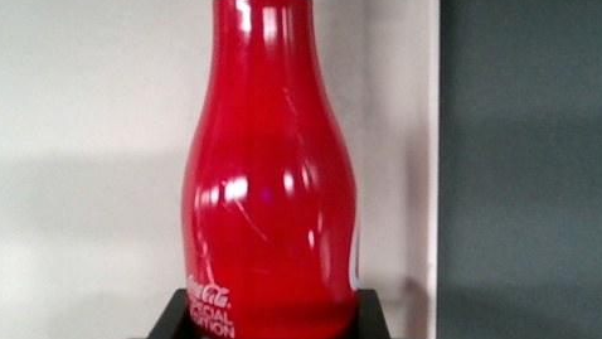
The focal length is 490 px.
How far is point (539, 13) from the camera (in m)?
0.161
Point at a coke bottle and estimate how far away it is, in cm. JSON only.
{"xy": [267, 187], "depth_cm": 10.5}
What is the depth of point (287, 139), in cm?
10.6
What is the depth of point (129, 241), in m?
0.184
